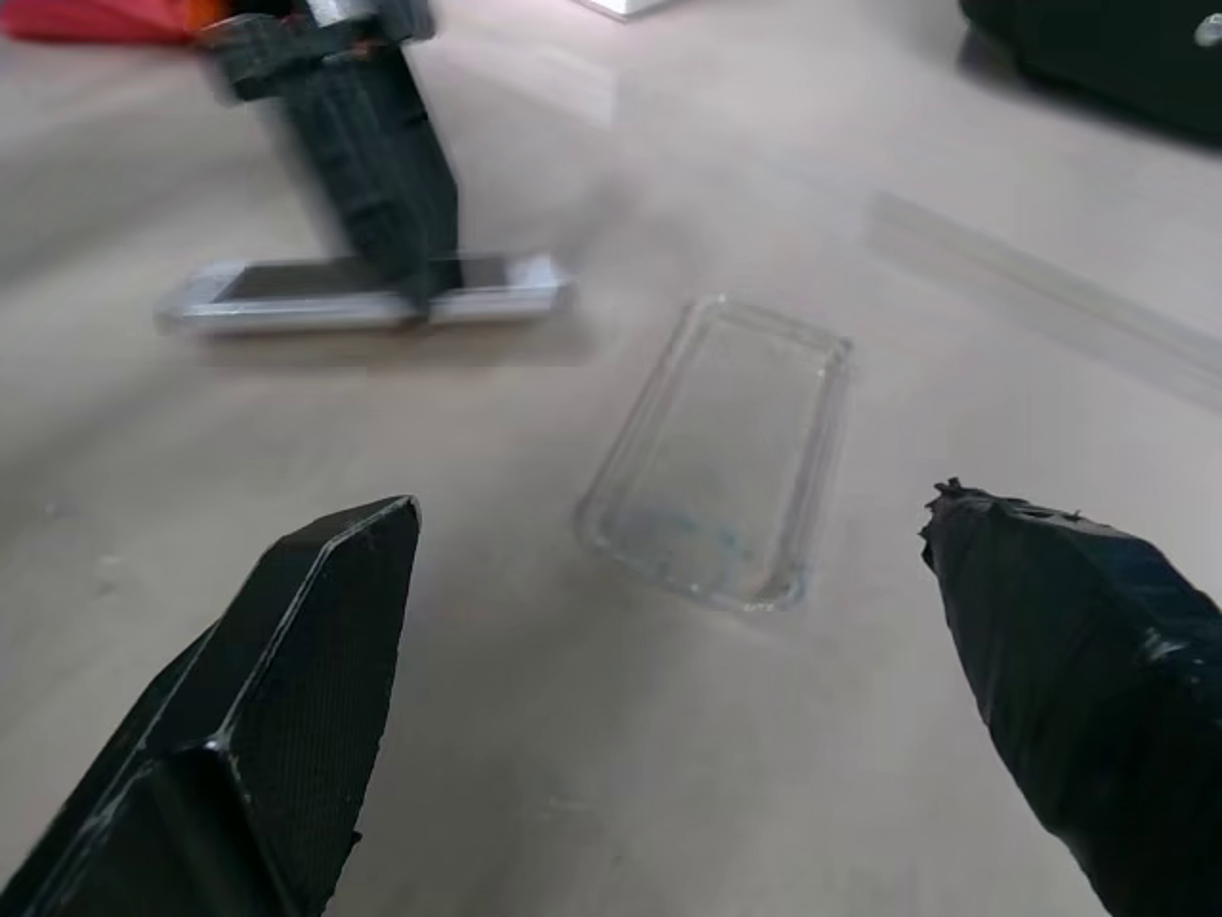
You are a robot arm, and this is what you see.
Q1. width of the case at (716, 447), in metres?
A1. Around 0.07 m, I'd say.

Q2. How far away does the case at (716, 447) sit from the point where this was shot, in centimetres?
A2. Roughly 24 cm.

